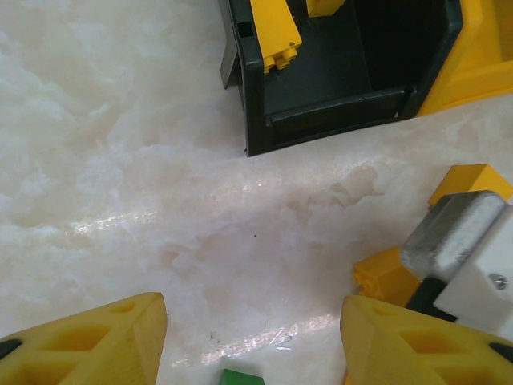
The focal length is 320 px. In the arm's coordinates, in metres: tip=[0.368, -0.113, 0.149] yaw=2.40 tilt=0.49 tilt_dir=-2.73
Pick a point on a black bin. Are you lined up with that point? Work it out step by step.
Black bin: at (337, 120)
Going straight down, the gripper lands at: (213, 241)
Offset right in the image ≈ 0.074 m
Offset up in the image ≈ 0.080 m
Image right, in the arm's axes = (cos(yaw), sin(yaw)) = (cos(2.40), sin(2.40)) = (-0.737, 0.675)
Image up, in the arm's axes = (-sin(yaw), cos(yaw)) = (-0.675, -0.737)
Move = offset right · image right + offset up · image up = 0.074 · (-0.737, 0.675) + 0.080 · (-0.675, -0.737) = (-0.109, -0.009) m
Goal = tip + move = (0.368, -0.113) + (-0.109, -0.009) = (0.259, -0.122) m
Length of the move = √((-0.109)² + (-0.009)²) = 0.109 m
Lined up (within 0.02 m)? 0.109 ≥ 0.02, so no
